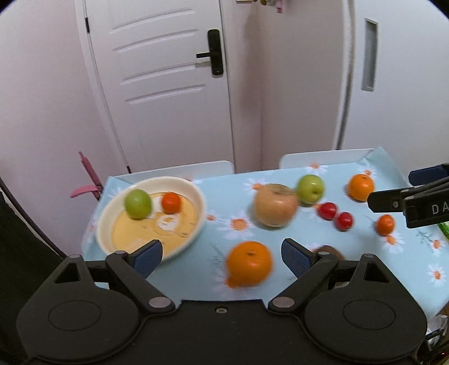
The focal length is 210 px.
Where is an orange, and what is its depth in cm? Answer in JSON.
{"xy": [248, 264], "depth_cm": 24.3}
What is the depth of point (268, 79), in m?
0.941
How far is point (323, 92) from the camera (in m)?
0.484
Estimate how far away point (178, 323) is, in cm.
5.2
